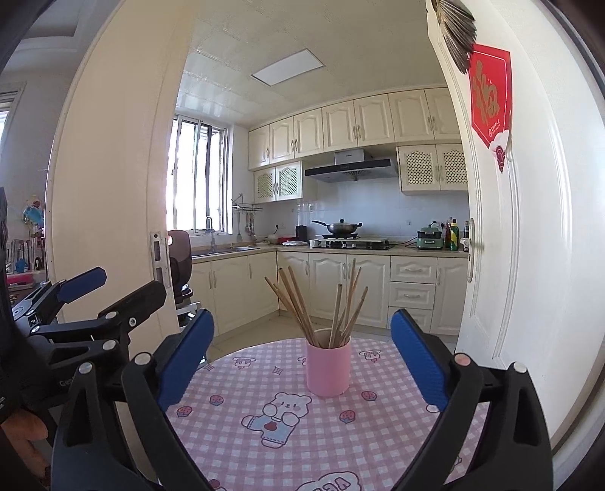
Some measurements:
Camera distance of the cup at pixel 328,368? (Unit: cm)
The cup at pixel 328,368 sits about 34.8 centimetres away.
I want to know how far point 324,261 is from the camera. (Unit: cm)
Close to 218.5 centimetres.
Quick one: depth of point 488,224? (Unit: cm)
Estimated at 57.2 centimetres.
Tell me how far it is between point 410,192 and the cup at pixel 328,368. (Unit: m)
The distance is about 2.036 metres.
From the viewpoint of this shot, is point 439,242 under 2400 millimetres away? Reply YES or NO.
YES
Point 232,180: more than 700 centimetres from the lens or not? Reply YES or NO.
NO
